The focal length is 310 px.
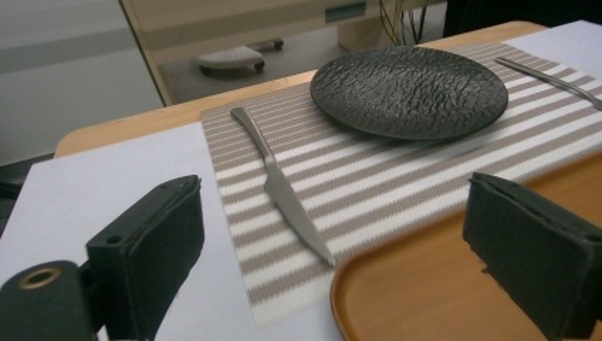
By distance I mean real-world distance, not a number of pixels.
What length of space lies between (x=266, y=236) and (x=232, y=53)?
1.797m

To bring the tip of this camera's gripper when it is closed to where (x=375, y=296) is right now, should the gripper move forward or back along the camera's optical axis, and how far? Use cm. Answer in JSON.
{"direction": "forward", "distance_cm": 7.4}

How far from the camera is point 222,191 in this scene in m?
0.269

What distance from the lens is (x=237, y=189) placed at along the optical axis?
26.8cm

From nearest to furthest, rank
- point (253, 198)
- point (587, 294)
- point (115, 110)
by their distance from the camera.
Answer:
point (587, 294) < point (253, 198) < point (115, 110)

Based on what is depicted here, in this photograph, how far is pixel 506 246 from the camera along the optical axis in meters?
0.079

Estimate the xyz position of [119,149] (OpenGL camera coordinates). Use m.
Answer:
(-0.194, 0.021, -0.326)

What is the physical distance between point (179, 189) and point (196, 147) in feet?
0.817

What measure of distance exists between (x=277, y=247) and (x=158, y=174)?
0.149m

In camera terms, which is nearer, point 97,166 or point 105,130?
point 97,166

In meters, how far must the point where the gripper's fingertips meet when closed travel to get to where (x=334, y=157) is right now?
0.180

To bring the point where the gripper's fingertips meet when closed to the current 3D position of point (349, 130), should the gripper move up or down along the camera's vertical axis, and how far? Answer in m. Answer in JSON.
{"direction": "up", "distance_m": 0.049}

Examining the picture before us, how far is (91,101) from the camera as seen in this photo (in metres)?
1.198

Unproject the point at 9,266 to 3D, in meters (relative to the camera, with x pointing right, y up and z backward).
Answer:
(-0.217, -0.071, -0.227)

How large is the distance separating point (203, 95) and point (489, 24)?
4.569 feet

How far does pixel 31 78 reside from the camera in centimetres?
107.4

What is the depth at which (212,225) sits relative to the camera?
0.241 meters

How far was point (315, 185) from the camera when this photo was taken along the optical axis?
26.5 centimetres

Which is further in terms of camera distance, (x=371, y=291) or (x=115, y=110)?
(x=115, y=110)

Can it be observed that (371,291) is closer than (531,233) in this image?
No

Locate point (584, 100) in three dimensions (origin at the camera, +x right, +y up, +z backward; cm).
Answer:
(30.8, 7.6, -33.4)

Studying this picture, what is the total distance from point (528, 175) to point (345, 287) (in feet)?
0.618

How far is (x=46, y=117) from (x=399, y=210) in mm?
1422

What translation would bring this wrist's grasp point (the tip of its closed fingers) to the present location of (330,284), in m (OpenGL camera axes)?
(0.009, -0.067, -0.085)

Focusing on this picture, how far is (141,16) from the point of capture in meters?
1.124

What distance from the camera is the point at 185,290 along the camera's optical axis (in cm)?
20.2

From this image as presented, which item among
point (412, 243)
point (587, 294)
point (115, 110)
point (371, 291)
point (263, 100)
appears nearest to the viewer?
point (587, 294)
